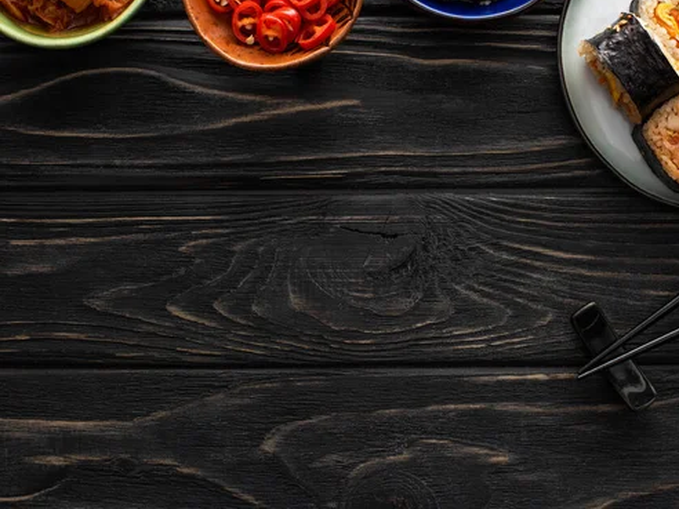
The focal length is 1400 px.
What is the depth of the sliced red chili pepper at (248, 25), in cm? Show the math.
Edge pixels: (251, 0), (243, 44)
Real size ~ 2.0 cm
Size in the image = sqrt((251 - 243)**2 + (44 - 0)**2) = 45 px
Distance = focal length * real size / size in the image = 1400 * 2.0 / 45 = 62.2 cm
